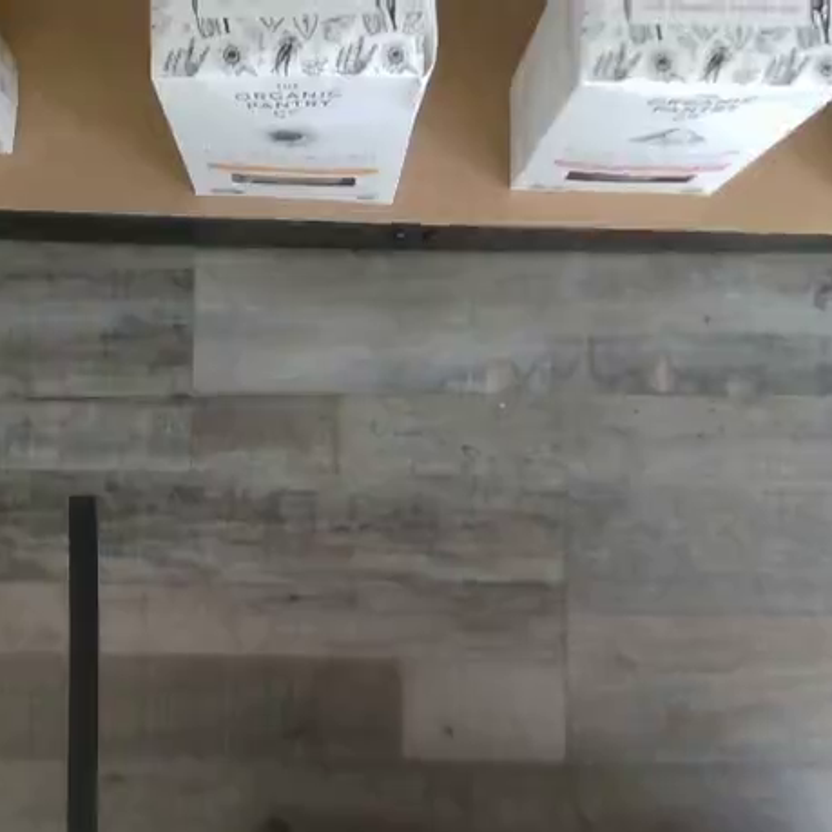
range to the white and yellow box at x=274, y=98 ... 49.9 centimeters
